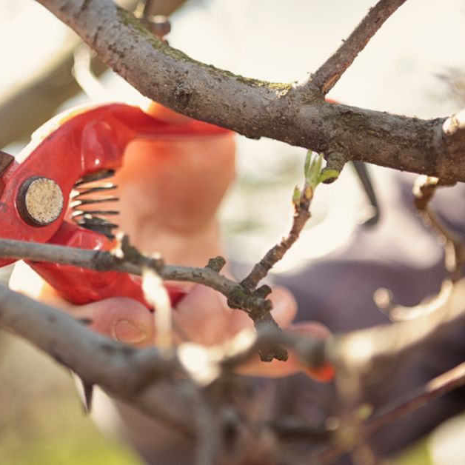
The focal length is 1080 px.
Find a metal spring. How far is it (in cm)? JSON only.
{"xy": [91, 198], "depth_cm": 43.2}
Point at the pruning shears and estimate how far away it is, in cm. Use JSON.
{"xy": [7, 183], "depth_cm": 38.1}
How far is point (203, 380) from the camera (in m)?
0.265
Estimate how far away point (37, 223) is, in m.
0.383
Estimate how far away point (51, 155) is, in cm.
39.5
